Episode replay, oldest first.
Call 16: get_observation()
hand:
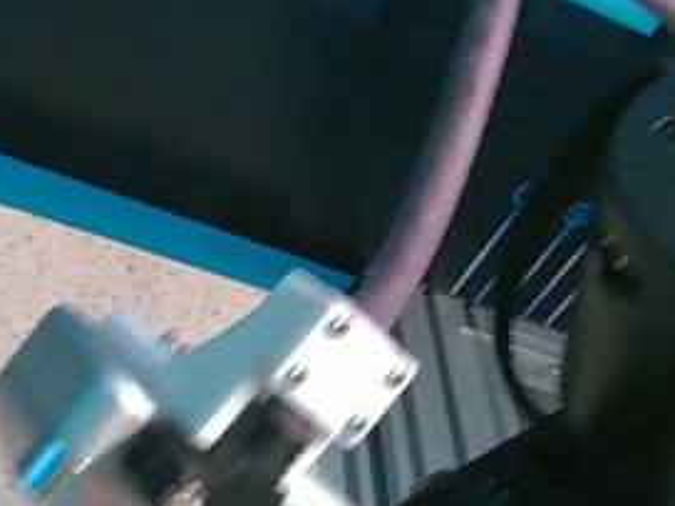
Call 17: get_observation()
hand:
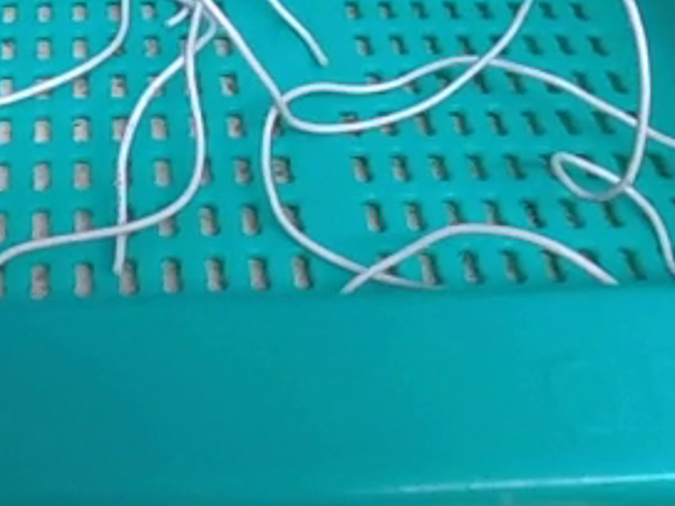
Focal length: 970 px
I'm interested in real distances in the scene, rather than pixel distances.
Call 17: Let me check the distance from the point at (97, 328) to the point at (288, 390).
Around 0.013 m.
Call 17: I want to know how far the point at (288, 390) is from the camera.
0.060 m from the camera.
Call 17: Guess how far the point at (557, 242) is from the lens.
Close to 0.217 m.
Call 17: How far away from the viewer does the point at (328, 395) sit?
Roughly 0.060 m from the viewpoint.
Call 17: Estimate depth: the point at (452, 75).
Maybe 0.250 m.
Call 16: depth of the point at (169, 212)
Approximately 0.588 m.
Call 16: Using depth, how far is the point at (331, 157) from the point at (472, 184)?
About 0.087 m.
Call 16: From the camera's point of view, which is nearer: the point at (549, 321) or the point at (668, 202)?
The point at (668, 202).
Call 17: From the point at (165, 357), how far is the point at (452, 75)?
0.201 m or so.
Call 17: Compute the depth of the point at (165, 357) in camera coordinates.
Roughly 0.059 m.
